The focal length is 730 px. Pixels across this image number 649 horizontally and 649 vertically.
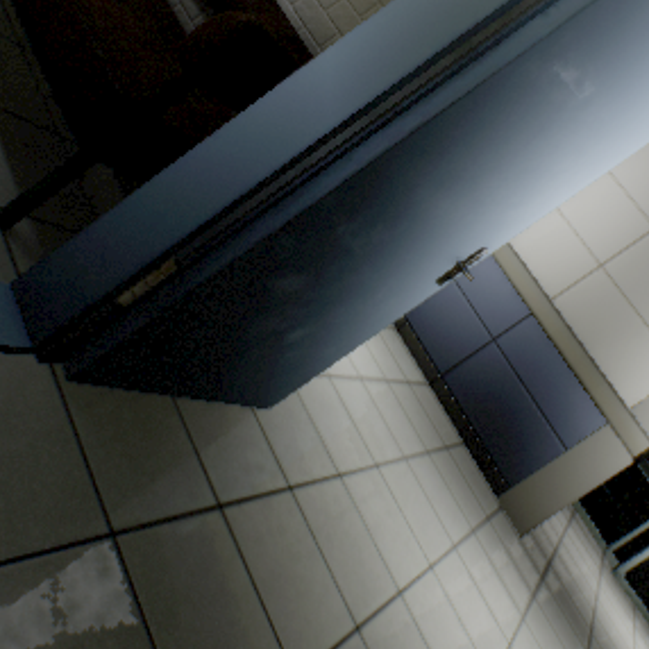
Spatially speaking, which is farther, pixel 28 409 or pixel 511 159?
pixel 511 159

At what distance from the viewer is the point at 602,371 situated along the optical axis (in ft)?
17.6

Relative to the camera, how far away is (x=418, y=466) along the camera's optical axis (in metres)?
4.36

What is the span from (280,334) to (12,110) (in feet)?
4.18

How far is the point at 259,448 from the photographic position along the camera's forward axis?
2.82 m

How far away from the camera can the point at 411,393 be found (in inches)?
204

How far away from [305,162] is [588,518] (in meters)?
7.69

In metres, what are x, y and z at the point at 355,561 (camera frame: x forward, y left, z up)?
(2.98, -0.13, -0.85)

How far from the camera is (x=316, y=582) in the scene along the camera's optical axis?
8.68 feet

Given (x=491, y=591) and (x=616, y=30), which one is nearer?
(x=616, y=30)

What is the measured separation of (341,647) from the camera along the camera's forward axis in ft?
8.39

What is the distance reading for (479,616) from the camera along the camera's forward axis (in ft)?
12.5

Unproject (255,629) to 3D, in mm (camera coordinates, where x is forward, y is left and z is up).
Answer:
(2221, 171, -790)

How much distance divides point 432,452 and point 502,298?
151 cm

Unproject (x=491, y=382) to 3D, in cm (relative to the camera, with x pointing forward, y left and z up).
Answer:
(566, -129, -40)

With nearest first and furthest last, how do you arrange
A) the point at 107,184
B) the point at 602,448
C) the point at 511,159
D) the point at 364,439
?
the point at 511,159 < the point at 107,184 < the point at 364,439 < the point at 602,448

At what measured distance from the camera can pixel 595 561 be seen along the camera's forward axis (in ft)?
24.9

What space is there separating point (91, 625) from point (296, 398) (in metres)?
1.70

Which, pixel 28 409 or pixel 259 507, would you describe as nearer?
pixel 28 409

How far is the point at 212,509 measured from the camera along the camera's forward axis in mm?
2349

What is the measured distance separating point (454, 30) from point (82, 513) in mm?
1435

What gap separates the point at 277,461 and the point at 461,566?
159 cm

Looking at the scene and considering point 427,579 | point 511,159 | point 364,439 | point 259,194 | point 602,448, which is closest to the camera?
point 259,194
